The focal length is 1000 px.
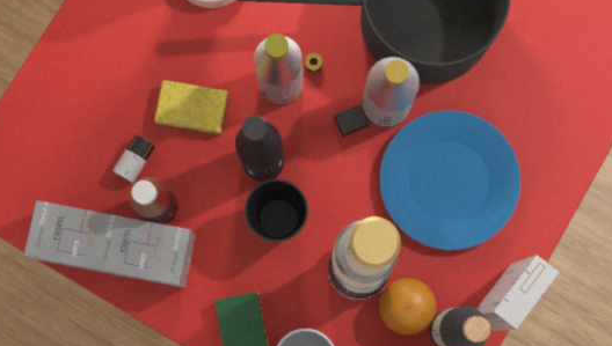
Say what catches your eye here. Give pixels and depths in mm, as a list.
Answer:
- sponge (191,108): 1421 mm
- bottle (459,330): 1205 mm
- box (517,293): 1238 mm

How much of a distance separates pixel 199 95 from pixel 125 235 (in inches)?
8.95

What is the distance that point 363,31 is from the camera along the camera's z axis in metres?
1.442

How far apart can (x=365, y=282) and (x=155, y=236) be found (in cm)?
33.4

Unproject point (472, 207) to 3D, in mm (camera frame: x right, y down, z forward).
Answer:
(236, 49, 1418)

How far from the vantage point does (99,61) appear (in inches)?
57.40

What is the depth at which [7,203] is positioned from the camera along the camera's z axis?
1.425 meters

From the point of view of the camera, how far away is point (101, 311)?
2250mm

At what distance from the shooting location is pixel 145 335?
224.1 cm

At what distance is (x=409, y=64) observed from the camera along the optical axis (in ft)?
4.332

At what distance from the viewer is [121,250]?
134.4 cm

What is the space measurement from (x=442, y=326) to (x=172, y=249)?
373 millimetres

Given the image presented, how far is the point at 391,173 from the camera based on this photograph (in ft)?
4.644

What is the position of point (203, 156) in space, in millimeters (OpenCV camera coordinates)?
(-146, -23, 1435)
